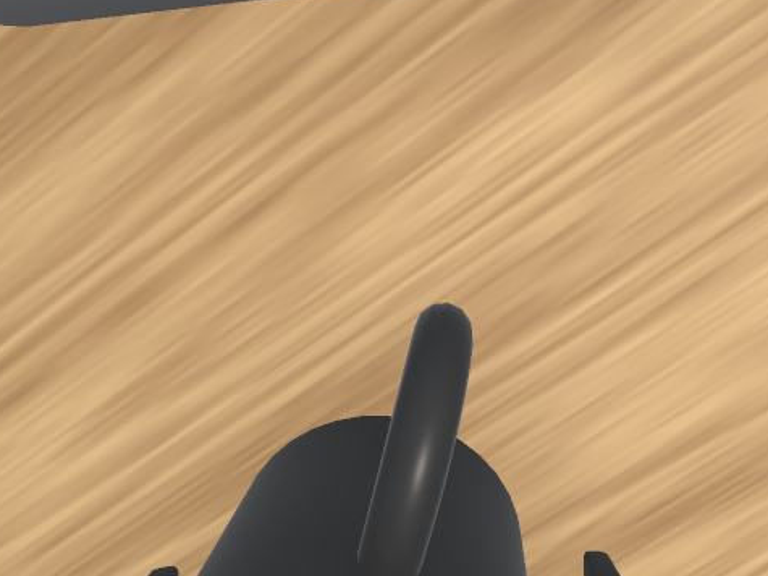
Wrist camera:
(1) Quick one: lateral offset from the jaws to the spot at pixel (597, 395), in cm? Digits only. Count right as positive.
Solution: +4.5
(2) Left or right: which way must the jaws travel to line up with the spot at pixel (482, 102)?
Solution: right
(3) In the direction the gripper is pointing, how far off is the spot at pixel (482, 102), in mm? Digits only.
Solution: 54
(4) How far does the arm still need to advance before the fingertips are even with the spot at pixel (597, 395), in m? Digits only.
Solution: 0.054
